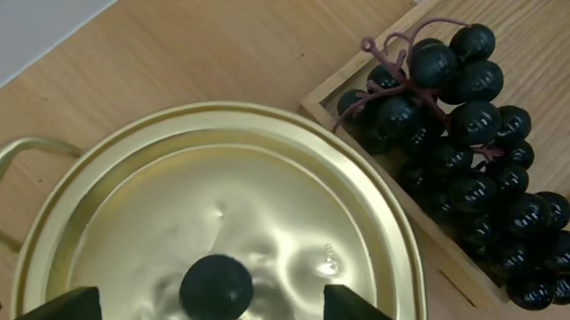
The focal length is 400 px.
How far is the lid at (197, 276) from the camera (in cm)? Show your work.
Real span ≈ 16.9 cm
Endpoints: (15, 276), (422, 276)
Apparent span = 422 − 15 = 407 px
Distance = focal length × real span / apparent span = 400 × 16.9 / 407 = 16.6 cm
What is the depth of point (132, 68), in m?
0.263
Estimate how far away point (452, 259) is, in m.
0.216
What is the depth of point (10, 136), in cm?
25.3
